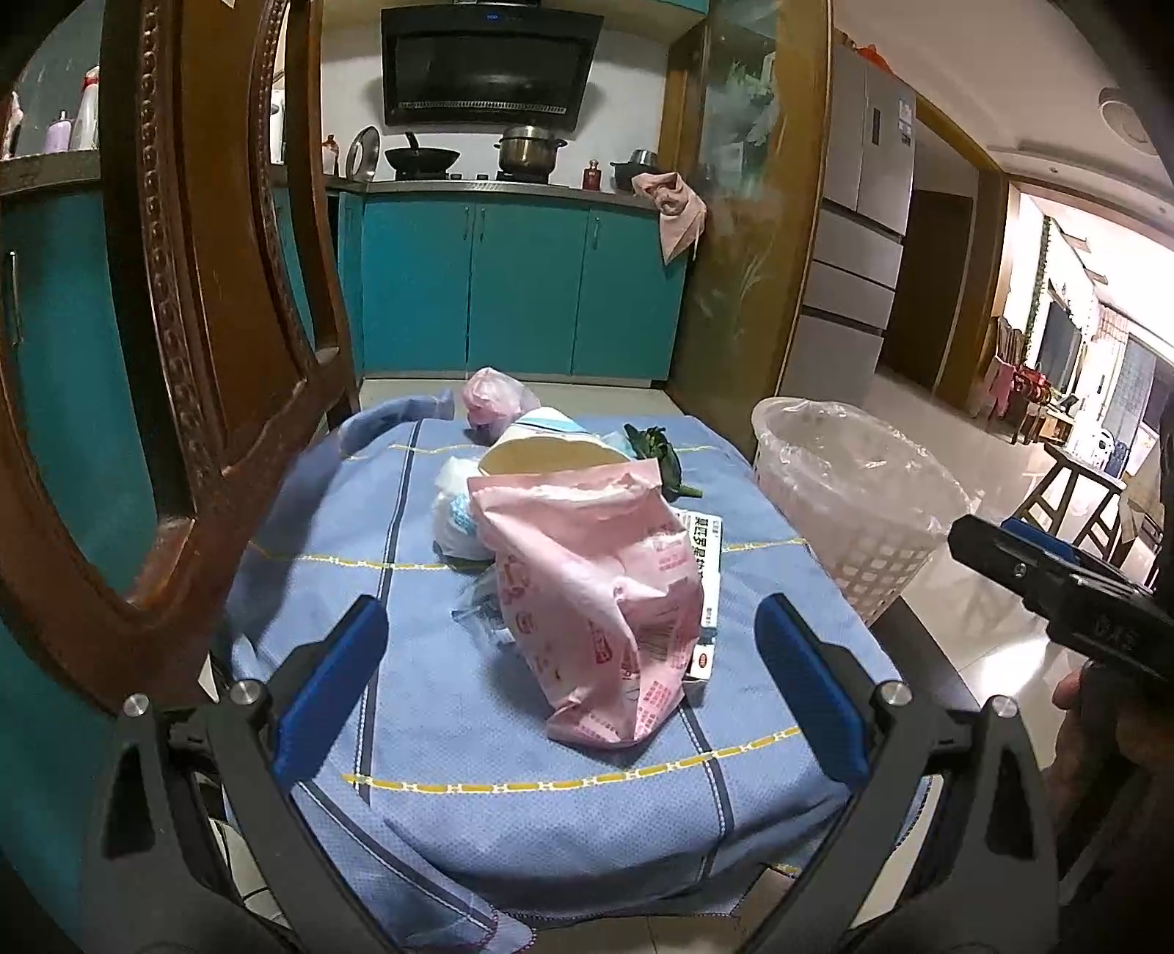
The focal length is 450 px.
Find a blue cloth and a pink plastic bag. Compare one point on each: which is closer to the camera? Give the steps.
Blue cloth: pixel (585, 836), depth ≈ 15.2 cm
Pink plastic bag: pixel (495, 398), depth ≈ 41.5 cm
Compare the depths: 15.2 < 41.5
Closer: blue cloth
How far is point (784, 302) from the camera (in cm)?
108.8
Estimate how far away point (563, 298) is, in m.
1.652
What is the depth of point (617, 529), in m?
0.184
